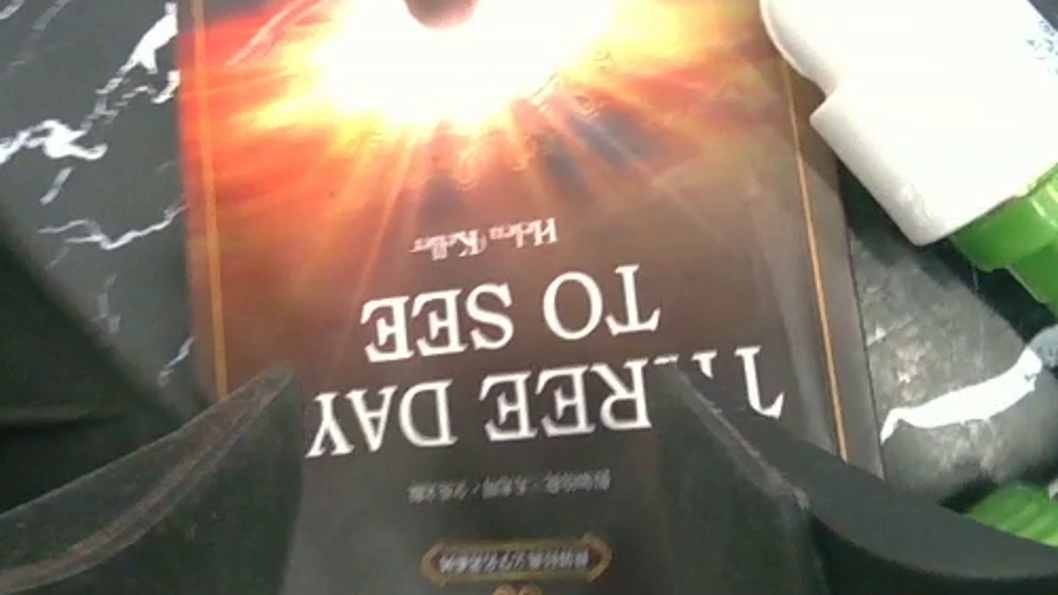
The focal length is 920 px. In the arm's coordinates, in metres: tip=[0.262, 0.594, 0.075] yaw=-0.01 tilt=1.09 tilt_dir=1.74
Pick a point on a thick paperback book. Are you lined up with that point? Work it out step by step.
Thick paperback book: at (513, 208)
Spot straight below the gripper: (519, 383)
Gap right in the picture ≈ 0.000 m
Gap up in the picture ≈ 0.037 m
Picture right, in the arm's axes = (cos(yaw), sin(yaw)) = (cos(-0.01), sin(-0.01)) = (1.000, -0.010)
Picture up, in the arm's axes = (-sin(yaw), cos(yaw)) = (0.010, 1.000)
Move = gap right * picture right + gap up * picture up = 0.000 * (1.000, -0.010) + 0.037 * (0.010, 1.000) = (0.000, 0.037) m
Target = tip + move = (0.262, 0.594) + (0.000, 0.037) = (0.262, 0.631) m
Distance to move = sqrt(0.000^2 + 0.037^2) = 0.037 m
Lined up (within 0.02 m)? 0.037 >= 0.02, so no
